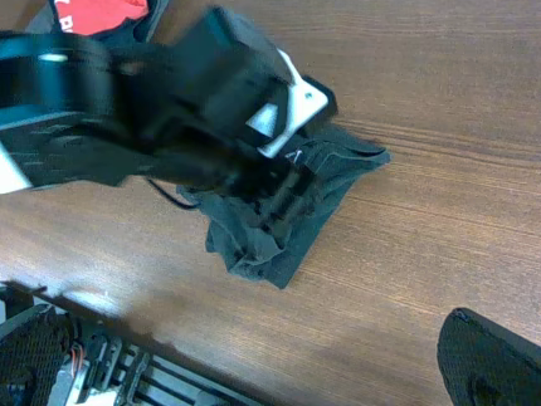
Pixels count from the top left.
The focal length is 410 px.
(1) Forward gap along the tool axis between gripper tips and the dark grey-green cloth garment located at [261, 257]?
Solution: 0.326 metres.
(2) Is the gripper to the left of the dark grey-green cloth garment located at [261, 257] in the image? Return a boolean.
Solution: True
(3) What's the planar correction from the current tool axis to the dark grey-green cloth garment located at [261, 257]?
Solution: Right 0.010 metres and down 0.212 metres.
